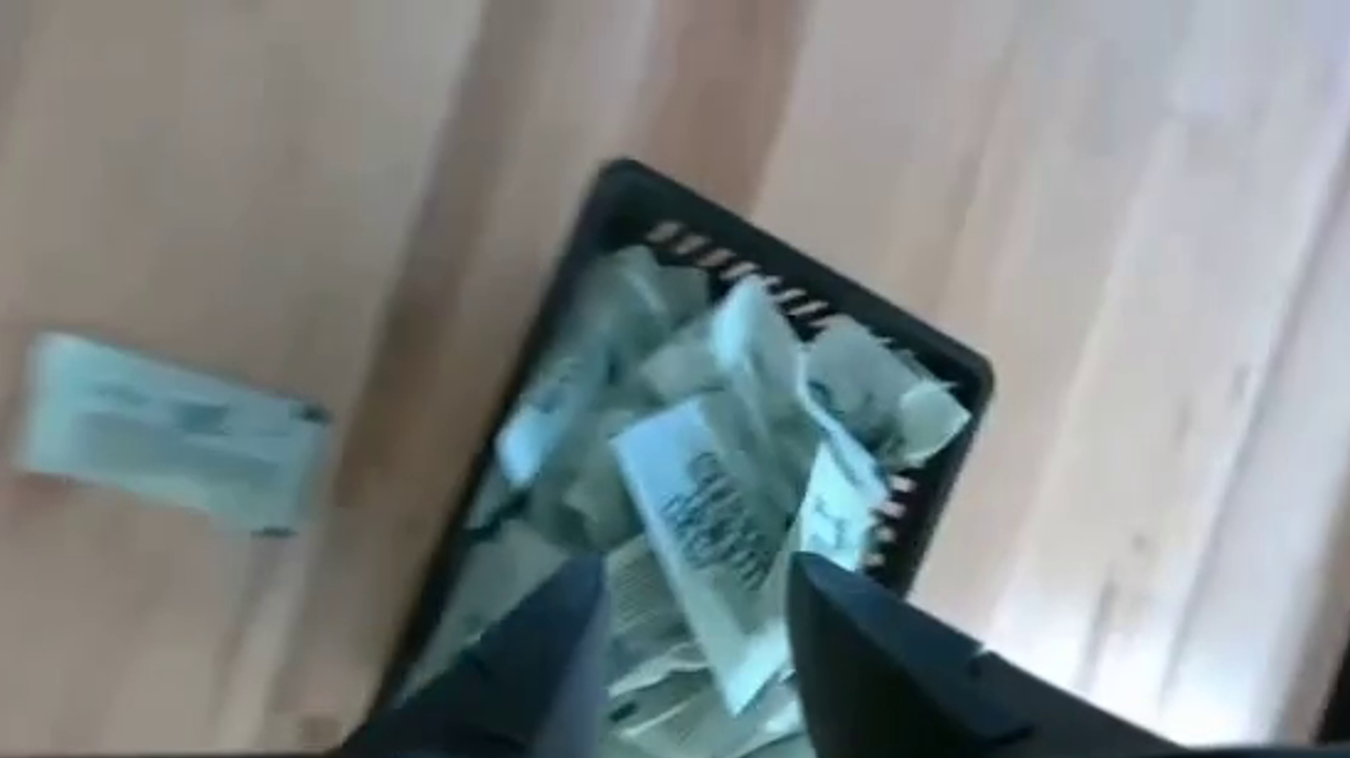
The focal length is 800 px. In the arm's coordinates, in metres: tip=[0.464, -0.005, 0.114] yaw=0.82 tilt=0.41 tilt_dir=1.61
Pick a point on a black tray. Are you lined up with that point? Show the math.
Black tray: pixel (649, 210)
Going straight down, the gripper lands at: (599, 519)
Offset right in the image ~ 0.014 m
Offset up in the image ~ 0.065 m
Image right, in the arm's axes = (cos(yaw), sin(yaw)) = (cos(0.82), sin(0.82)) = (0.682, 0.731)
Image up, in the arm's axes = (-sin(yaw), cos(yaw)) = (-0.731, 0.682)
Move = offset right * image right + offset up * image up = 0.014 * (0.682, 0.731) + 0.065 * (-0.731, 0.682) = (-0.038, 0.055) m
Goal = tip + move = (0.464, -0.005) + (-0.038, 0.055) = (0.426, 0.050) m
Length of the move = sqrt((-0.038)**2 + 0.055**2) = 0.067 m
Lined up (within 0.02 m)? 0.067 >= 0.02, so no
